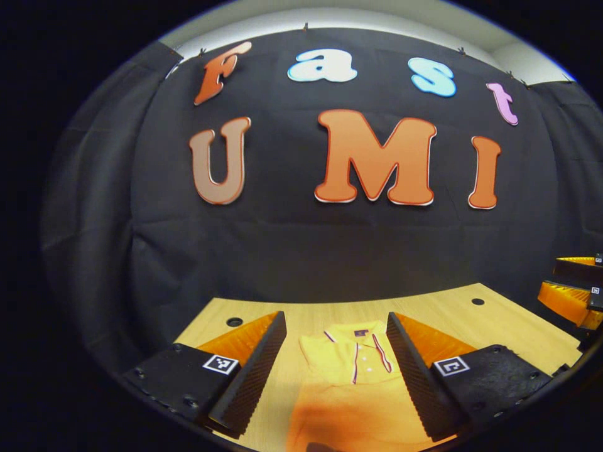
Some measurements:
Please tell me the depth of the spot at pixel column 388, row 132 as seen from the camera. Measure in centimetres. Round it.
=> The camera is 50 cm from the spot at pixel column 388, row 132.
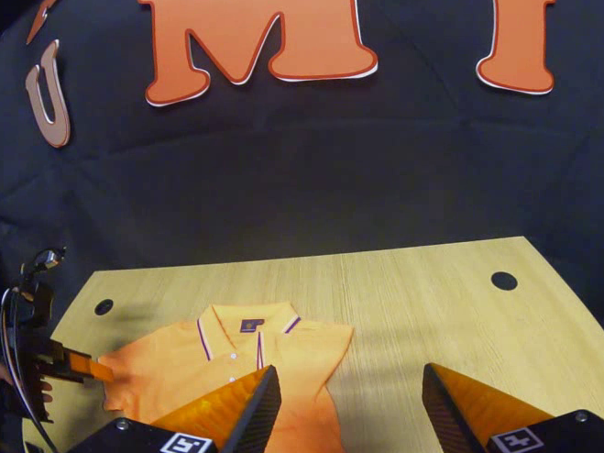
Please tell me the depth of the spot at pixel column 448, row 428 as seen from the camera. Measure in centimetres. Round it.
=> The camera is 8 cm from the spot at pixel column 448, row 428.
